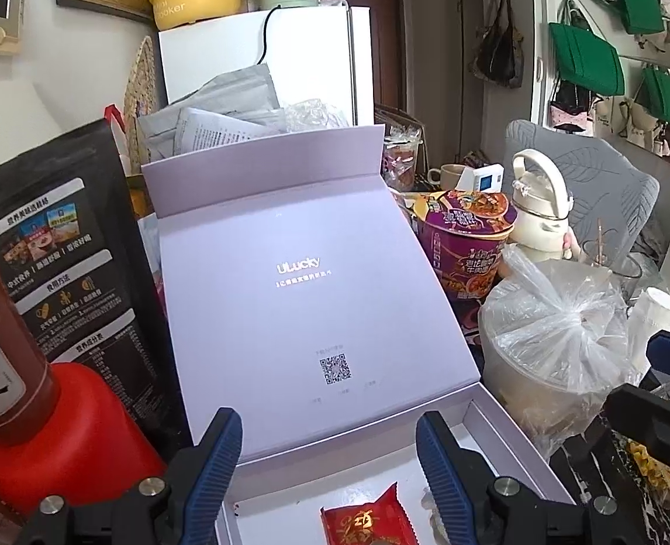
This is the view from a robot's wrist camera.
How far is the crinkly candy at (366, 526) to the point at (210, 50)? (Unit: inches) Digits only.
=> 36.1
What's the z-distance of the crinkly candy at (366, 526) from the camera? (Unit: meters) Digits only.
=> 0.188
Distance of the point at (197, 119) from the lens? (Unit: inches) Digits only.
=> 15.6
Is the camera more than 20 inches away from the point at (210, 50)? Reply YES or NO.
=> YES.
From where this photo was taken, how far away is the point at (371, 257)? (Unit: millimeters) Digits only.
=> 304
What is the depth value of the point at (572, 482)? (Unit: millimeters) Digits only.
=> 224
